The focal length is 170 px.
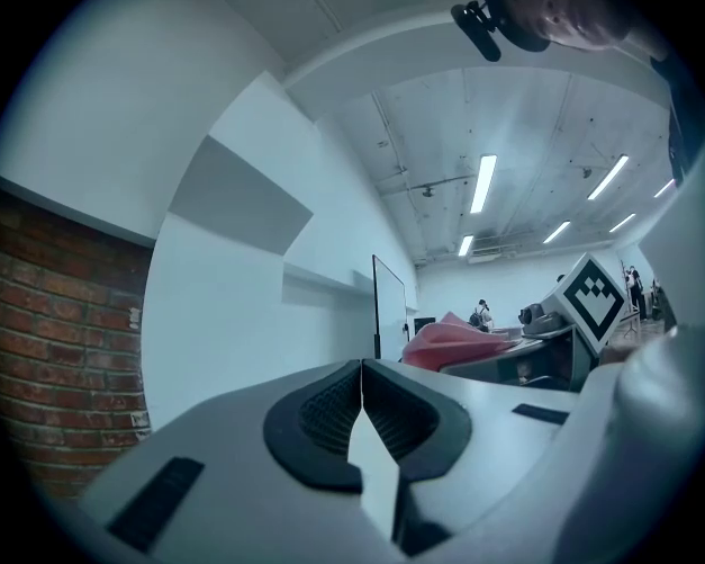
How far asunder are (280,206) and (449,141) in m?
2.310

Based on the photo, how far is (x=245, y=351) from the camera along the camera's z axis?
0.433m

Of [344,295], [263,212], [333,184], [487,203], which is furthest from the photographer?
[487,203]

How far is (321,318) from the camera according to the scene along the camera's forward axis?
107.5 centimetres

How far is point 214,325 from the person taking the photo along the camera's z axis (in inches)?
14.57

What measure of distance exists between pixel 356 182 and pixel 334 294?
116.9cm

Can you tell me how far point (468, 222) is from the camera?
3.413 m

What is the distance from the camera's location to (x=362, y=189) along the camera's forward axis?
1.728 meters

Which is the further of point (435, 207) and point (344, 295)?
point (435, 207)

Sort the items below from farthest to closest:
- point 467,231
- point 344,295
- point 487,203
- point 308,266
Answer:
point 467,231 > point 487,203 > point 344,295 > point 308,266

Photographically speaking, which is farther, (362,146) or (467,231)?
(467,231)

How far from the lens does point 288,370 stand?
30.49 inches

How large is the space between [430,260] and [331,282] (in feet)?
15.283

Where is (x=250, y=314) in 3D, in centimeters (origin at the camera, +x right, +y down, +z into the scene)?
(-31.3, 10.0, 47.1)

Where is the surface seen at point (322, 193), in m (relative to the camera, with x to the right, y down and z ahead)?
(-0.191, -0.557, 0.983)

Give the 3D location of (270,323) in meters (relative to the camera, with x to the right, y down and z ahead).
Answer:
(-0.275, 0.140, 0.531)

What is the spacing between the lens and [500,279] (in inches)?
163.46

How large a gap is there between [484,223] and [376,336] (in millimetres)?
4256

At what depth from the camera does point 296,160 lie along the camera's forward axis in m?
0.512

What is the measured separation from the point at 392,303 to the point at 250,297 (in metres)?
1.277

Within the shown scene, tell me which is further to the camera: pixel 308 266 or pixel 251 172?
pixel 308 266

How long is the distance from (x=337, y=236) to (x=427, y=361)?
1.029 m

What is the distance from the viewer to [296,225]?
567 millimetres
